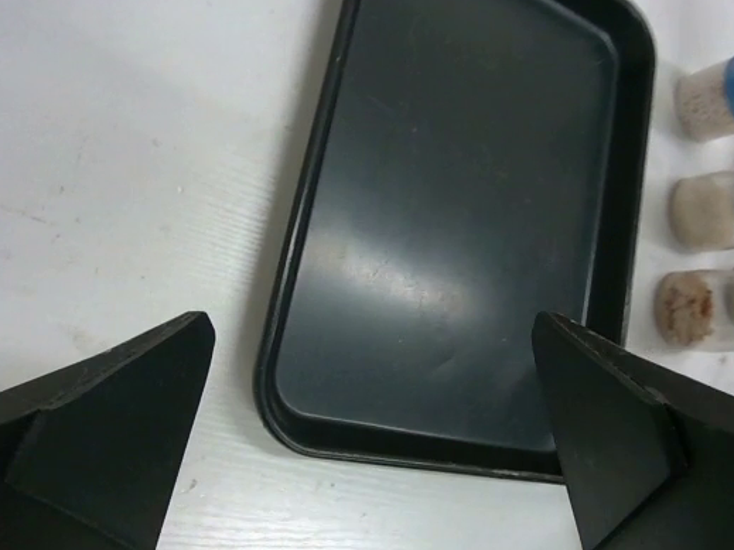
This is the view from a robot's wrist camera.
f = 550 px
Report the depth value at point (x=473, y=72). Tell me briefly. The distance from the camera to point (x=473, y=72) is 35 cm.
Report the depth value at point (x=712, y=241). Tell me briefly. The distance from the camera to point (x=712, y=241) is 41 cm.
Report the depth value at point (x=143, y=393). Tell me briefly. The distance from the camera to point (x=143, y=393) is 12 cm.
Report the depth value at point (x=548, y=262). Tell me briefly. The distance from the camera to point (x=548, y=262) is 37 cm.
